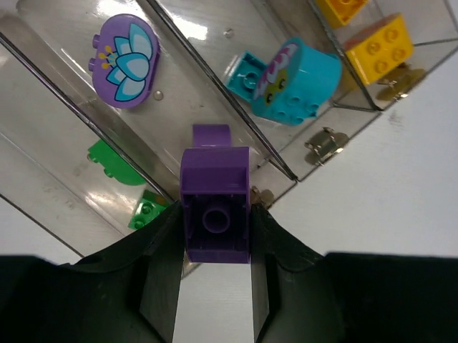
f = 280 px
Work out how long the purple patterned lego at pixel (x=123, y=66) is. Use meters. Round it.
Somewhere around 0.06 meters.
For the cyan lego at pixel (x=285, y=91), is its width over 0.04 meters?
yes
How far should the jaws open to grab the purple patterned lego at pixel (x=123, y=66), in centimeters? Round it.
Best guess: 4 centimeters.
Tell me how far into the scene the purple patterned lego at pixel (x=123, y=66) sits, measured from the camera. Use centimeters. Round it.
Somewhere near 19 centimeters.
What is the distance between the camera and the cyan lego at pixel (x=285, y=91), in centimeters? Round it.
Estimated at 18 centimeters.
